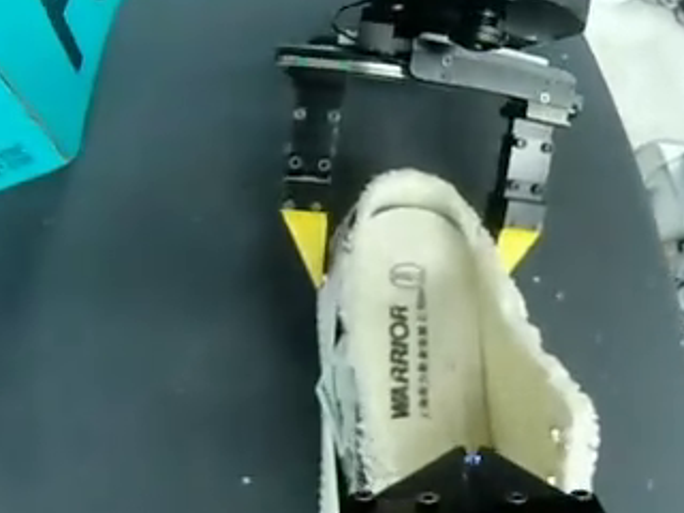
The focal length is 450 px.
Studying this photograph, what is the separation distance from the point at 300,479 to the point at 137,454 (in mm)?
87

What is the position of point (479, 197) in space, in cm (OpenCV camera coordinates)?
(8.0, -3.5, 25.5)

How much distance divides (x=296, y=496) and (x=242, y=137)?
0.637ft

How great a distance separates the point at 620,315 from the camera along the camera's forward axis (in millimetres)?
242

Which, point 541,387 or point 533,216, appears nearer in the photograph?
point 541,387

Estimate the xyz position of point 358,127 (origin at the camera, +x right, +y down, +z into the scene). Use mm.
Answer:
(7, -76, 262)

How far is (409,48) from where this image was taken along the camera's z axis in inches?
6.87

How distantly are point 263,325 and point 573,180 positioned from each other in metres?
0.212

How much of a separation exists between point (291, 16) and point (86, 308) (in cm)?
22.5

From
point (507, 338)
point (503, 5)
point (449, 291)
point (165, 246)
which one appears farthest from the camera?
point (165, 246)

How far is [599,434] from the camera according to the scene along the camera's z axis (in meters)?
0.221

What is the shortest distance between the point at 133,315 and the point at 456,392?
16.8 cm

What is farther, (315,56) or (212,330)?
(212,330)

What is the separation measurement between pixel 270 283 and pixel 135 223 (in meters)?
0.087

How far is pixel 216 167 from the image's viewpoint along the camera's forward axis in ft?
0.814

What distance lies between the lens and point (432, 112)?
0.270 meters

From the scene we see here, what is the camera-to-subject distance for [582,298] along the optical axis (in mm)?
243

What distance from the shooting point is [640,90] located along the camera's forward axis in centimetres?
127.8

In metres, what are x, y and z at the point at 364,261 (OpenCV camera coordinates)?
(0.010, 0.002, 0.205)

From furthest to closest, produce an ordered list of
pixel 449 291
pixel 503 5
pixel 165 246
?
pixel 165 246 → pixel 449 291 → pixel 503 5

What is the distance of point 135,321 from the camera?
0.725 ft

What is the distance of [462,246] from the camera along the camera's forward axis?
0.207 meters

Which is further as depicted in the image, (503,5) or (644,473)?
(644,473)
